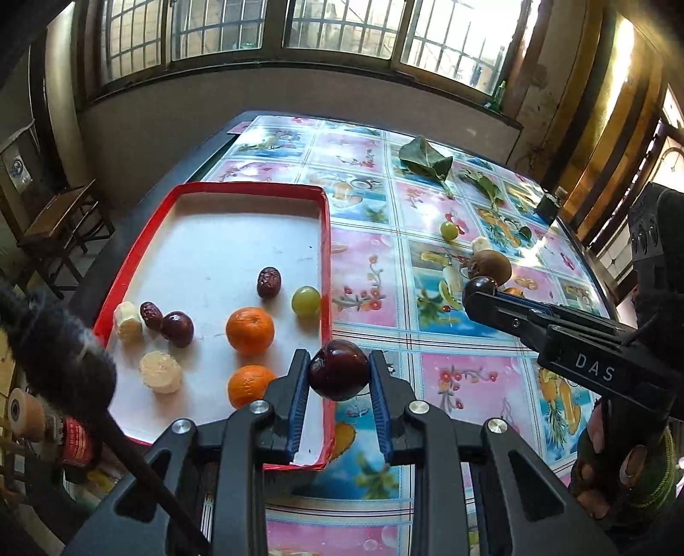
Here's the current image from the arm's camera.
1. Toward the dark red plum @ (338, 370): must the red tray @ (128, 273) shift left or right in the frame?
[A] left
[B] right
[B]
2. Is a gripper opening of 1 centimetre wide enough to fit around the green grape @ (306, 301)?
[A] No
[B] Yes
[A]
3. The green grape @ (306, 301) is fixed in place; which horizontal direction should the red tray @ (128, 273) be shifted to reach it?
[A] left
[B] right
[B]
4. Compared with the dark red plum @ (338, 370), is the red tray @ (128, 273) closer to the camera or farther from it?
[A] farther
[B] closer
[A]
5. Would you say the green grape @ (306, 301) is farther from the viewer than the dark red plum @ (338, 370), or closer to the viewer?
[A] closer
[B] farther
[B]
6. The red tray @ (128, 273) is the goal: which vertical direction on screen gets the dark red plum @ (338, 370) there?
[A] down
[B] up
[B]
